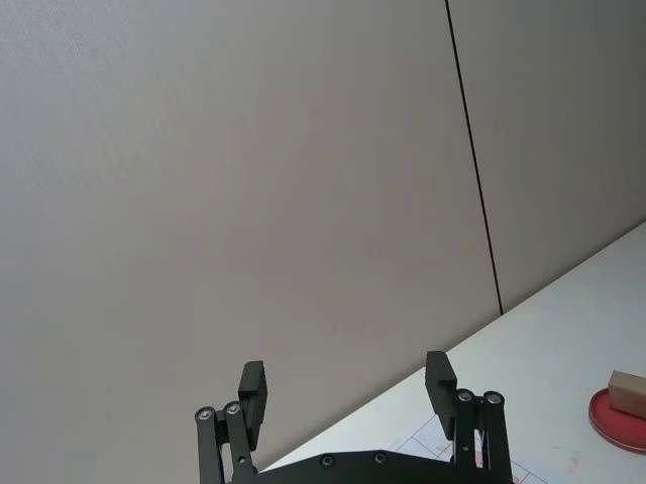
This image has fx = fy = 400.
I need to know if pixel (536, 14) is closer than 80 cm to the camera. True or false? True.
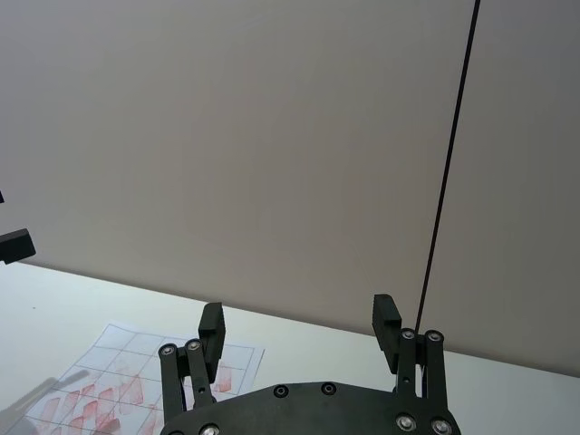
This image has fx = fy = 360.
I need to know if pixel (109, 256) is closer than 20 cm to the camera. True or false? False.
